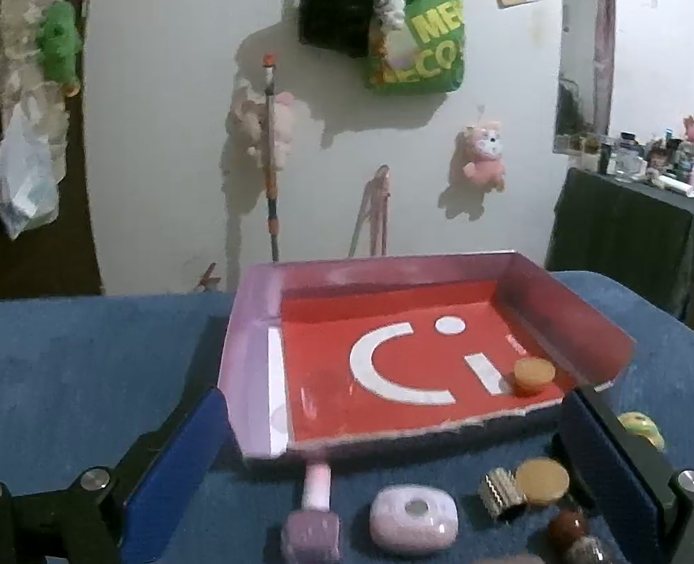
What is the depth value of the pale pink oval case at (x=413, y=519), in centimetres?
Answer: 21.2 centimetres
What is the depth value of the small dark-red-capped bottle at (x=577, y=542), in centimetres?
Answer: 18.3 centimetres
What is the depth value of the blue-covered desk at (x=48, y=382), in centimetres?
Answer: 33.9 centimetres
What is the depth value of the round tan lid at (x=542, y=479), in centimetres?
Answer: 23.7 centimetres
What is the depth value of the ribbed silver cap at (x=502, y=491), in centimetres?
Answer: 22.6 centimetres
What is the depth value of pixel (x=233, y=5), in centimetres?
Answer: 115.1 centimetres
